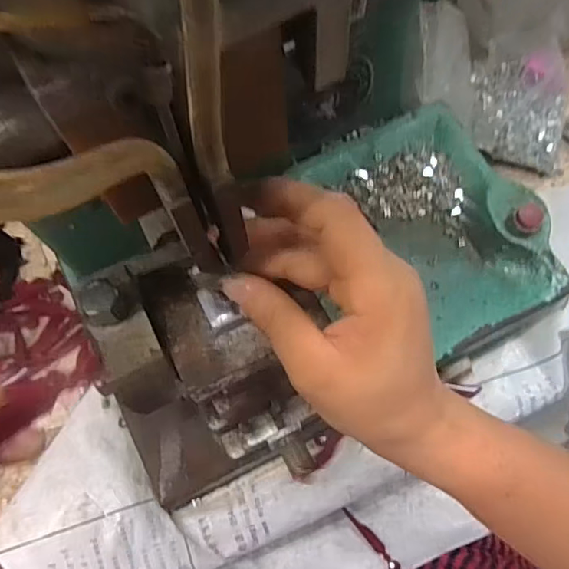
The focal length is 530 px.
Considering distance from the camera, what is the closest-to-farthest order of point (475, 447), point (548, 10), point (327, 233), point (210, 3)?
point (210, 3) → point (327, 233) → point (475, 447) → point (548, 10)

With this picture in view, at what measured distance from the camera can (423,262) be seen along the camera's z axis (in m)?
0.41

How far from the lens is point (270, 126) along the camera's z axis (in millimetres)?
188

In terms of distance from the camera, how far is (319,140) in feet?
1.43

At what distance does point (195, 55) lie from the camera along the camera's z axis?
0.14 meters

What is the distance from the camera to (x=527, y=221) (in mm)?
398

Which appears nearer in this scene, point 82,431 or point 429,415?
point 429,415

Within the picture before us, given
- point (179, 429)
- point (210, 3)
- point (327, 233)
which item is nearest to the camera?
point (210, 3)

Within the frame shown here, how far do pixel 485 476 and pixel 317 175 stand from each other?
27.0 centimetres

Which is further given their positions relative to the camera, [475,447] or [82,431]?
[82,431]

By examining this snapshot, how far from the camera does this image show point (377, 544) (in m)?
0.46

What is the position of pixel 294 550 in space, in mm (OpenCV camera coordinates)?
(9, 246, 457)

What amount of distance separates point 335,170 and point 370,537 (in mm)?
328

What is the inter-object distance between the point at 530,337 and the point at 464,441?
0.23 metres

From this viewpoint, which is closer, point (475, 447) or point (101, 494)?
point (475, 447)

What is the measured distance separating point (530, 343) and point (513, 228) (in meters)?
0.10

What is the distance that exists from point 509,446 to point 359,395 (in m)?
0.10

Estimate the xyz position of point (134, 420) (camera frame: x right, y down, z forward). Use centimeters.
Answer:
(-11.2, 10.4, 39.1)

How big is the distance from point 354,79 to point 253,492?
31.5 cm

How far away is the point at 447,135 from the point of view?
1.456ft

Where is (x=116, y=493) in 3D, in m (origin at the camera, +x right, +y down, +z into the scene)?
(-0.128, 0.160, 0.389)

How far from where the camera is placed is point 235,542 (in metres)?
0.39

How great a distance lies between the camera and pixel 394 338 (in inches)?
8.53
